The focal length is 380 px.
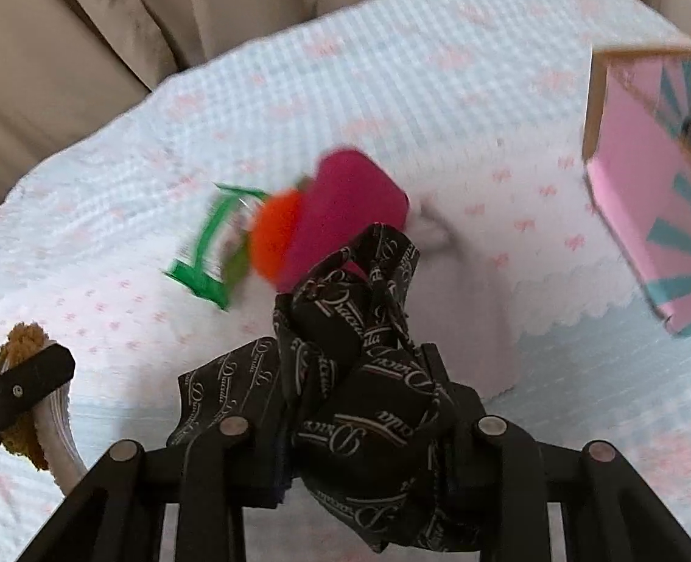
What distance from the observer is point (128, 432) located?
0.249 metres

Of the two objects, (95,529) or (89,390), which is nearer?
(95,529)

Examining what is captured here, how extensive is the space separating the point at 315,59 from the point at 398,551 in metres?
0.491

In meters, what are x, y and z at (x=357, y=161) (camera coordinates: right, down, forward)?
(0.007, -0.074, 0.223)

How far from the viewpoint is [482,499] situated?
0.063 meters

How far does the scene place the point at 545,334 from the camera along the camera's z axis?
19.8 cm

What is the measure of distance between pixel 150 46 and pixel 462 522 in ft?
2.528

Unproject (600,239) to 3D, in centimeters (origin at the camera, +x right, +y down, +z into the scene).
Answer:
(17.6, -2.6, 21.4)

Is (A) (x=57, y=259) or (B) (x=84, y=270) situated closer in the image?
(B) (x=84, y=270)

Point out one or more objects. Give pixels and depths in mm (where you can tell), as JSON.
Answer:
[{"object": "roll", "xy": [346, 203], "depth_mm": 213}, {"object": "bunched black printed cloth", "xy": [358, 361]}, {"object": "packet", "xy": [209, 252], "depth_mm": 263}, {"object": "ball", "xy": [276, 233], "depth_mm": 237}]

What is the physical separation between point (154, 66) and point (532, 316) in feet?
2.388

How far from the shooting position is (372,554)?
0.167 m

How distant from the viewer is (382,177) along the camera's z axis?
0.234 m

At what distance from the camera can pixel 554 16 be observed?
0.344 metres

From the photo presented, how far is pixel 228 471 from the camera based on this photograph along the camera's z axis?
0.067 m

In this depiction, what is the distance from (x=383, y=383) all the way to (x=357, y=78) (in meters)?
0.386

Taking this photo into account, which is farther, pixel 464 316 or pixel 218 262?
pixel 218 262

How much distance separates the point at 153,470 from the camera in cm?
6.9
